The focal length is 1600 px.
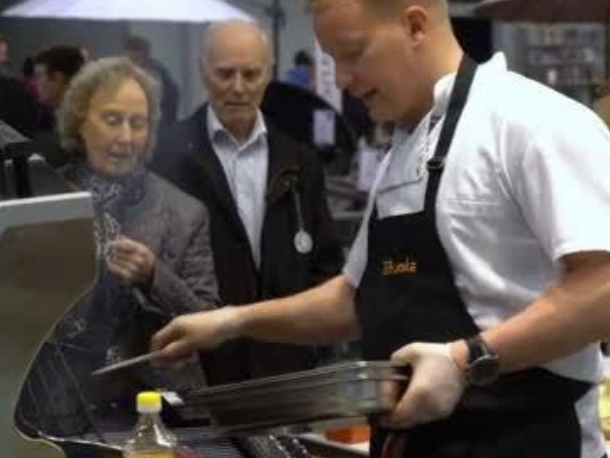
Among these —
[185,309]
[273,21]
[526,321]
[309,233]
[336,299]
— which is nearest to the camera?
[526,321]

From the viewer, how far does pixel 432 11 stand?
2.15m

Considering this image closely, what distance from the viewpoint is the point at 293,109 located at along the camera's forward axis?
11236 mm

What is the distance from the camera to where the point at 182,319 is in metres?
2.42

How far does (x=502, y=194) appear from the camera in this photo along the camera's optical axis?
2.09 m

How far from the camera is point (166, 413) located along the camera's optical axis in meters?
2.23

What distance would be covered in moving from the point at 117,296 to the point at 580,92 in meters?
17.4

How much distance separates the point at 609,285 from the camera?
2.00 m

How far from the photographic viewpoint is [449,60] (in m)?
2.19

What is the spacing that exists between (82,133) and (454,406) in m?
1.76

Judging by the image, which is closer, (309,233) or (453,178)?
(453,178)

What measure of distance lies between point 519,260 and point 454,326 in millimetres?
125

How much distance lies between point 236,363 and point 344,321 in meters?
1.32

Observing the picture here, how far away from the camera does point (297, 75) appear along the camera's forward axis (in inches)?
635

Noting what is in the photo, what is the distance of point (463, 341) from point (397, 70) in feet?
1.28

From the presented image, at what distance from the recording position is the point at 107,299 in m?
2.81

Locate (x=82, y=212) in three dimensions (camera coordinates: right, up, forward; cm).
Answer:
(-24, 2, 170)

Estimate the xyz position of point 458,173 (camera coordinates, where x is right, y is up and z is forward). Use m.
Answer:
(0.20, 0.07, 2.13)

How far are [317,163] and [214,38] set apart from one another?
0.42m

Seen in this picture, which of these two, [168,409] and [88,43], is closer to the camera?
[168,409]

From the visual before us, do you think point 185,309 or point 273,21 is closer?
point 185,309

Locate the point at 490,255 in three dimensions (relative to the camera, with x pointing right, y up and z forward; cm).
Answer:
(25, -3, 212)

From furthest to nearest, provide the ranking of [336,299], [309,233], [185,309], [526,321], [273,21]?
[273,21]
[309,233]
[185,309]
[336,299]
[526,321]
